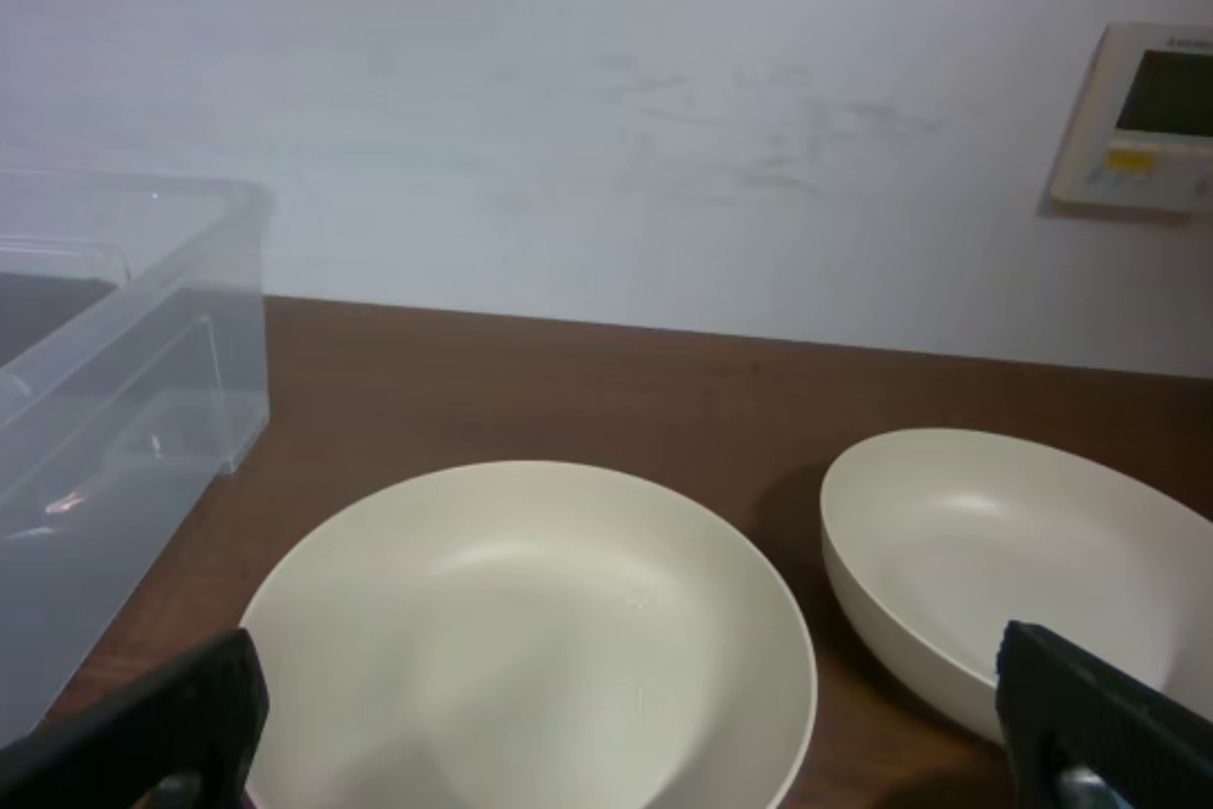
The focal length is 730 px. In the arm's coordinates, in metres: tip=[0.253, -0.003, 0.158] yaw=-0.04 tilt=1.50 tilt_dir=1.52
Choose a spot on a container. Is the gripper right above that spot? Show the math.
Container: at (84, 317)
Going straight down, the gripper lands: below the picture
Error right in the picture ~ -0.180 m
Error up in the picture ~ 0.164 m
Picture right, in the arm's axes = (cos(yaw), sin(yaw)) = (cos(-0.04), sin(-0.04)) = (0.999, -0.040)
Picture up, in the arm's axes = (-sin(yaw), cos(yaw)) = (0.040, 0.999)
Move = error right * picture right + error up * picture up = -0.180 * (0.999, -0.040) + 0.164 * (0.040, 0.999) = (-0.173, 0.171) m
New position = tip + move = (0.253, -0.003) + (-0.173, 0.171) = (0.080, 0.168) m
Distance to move = sqrt((-0.173)**2 + 0.171**2) = 0.243 m
Lined up (within 0.02 m)? 0.243 >= 0.02, so no
